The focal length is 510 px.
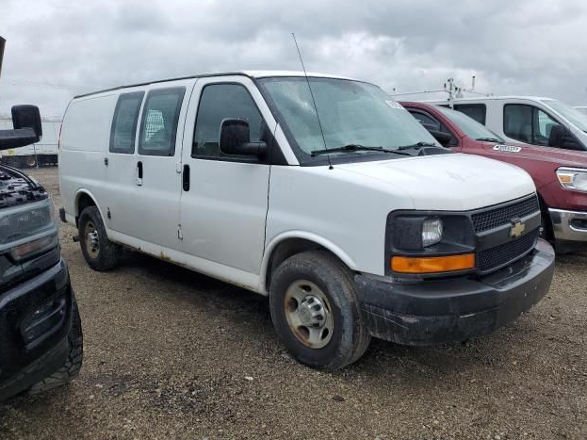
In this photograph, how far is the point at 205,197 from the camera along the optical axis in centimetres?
396

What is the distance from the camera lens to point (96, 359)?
3.54m

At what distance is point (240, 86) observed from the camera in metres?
3.81

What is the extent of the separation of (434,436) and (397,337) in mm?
535

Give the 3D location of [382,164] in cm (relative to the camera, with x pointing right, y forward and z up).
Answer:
(57, 329, 36)

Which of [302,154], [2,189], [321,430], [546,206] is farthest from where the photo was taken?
[546,206]

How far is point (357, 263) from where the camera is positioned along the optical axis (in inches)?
117

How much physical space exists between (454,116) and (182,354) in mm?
4842

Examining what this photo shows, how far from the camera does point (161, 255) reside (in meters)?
4.62

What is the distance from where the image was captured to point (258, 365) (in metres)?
3.44

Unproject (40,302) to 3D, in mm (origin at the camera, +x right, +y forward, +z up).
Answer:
(-1138, 2309, -372)

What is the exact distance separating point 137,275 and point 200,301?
122 cm

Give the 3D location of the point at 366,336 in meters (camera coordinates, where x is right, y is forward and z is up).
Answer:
(0.44, 3.08, -0.70)

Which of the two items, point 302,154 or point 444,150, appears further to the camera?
point 444,150

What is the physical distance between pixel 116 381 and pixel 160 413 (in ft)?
1.70

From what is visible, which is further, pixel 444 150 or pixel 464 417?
pixel 444 150

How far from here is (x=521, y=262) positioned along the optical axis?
3465mm

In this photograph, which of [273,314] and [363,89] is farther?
[363,89]

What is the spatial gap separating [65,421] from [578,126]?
7357mm

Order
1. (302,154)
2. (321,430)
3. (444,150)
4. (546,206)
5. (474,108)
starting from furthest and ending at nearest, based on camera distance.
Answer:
(474,108), (546,206), (444,150), (302,154), (321,430)

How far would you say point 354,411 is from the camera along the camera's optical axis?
9.49 ft

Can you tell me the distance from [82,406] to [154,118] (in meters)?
2.59

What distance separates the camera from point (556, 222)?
5366mm
